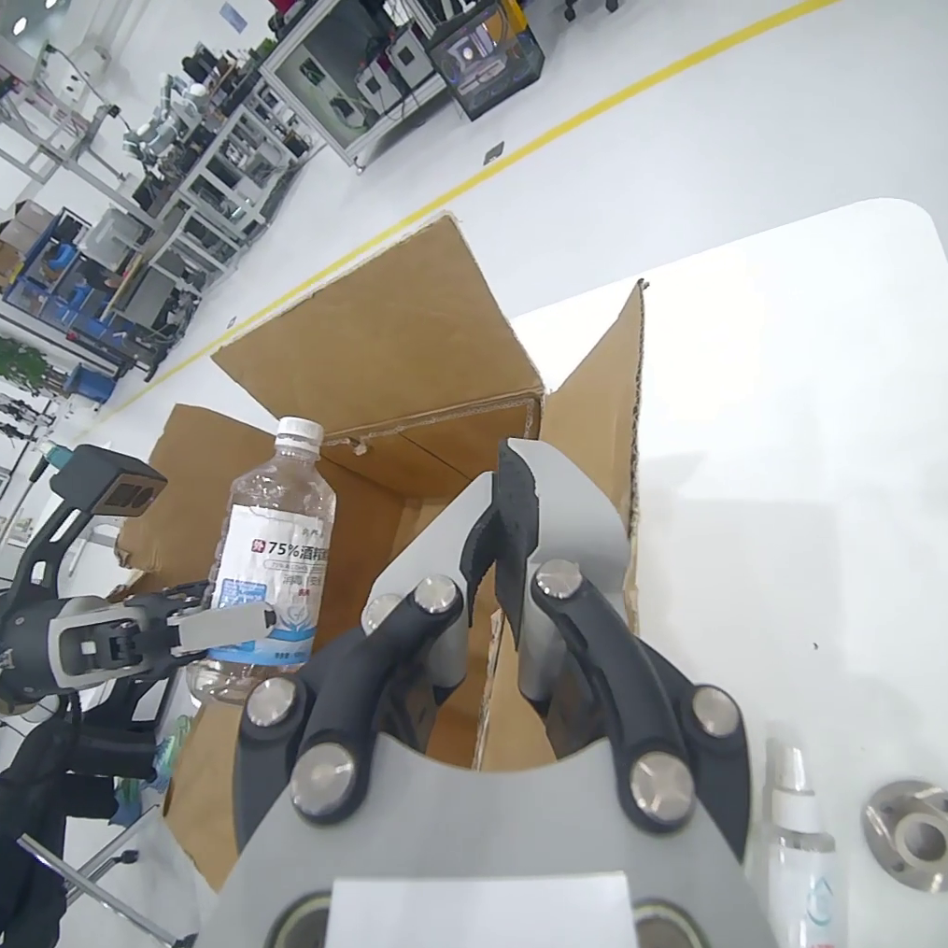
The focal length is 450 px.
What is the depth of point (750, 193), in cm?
122.0
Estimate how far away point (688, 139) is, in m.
1.449
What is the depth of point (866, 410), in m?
0.319
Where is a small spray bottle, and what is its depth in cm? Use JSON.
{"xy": [804, 890], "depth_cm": 22.5}
